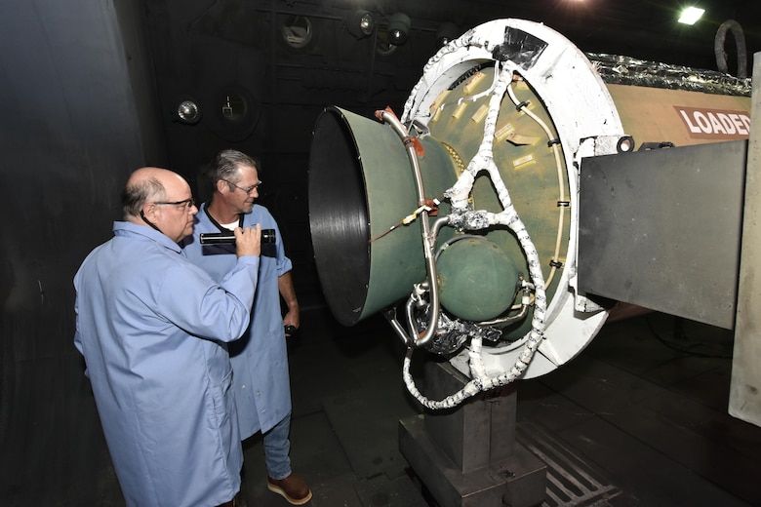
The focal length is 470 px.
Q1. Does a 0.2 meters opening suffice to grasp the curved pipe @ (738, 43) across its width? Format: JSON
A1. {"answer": true}

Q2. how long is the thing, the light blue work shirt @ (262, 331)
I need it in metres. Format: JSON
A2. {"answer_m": 1.05}

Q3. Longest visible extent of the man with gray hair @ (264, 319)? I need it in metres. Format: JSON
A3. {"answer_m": 1.76}

